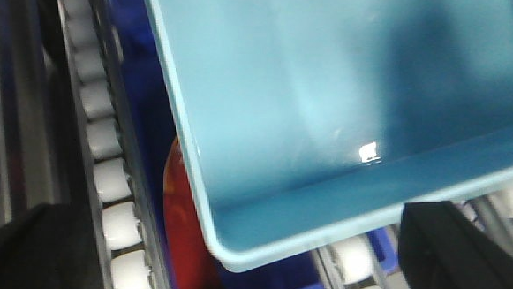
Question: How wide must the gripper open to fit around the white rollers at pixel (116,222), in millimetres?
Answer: 24 millimetres

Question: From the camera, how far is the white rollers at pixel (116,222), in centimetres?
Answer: 30.9 centimetres

